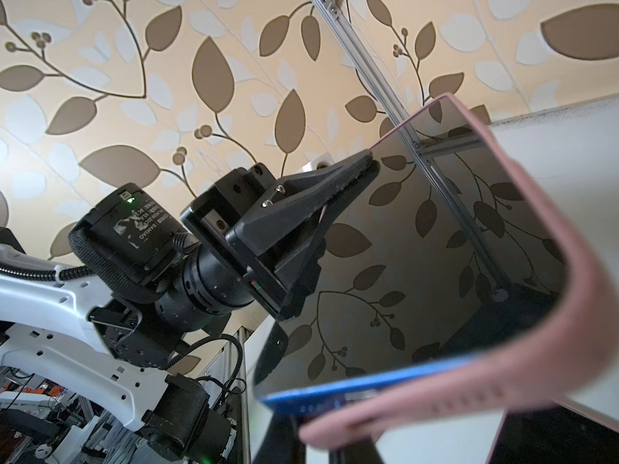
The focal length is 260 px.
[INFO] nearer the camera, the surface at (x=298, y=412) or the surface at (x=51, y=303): The surface at (x=298, y=412).
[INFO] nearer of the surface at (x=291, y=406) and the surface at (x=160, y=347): The surface at (x=291, y=406).
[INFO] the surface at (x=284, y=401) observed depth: 0.07 metres.
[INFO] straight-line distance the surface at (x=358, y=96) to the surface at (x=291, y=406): 0.79 metres.
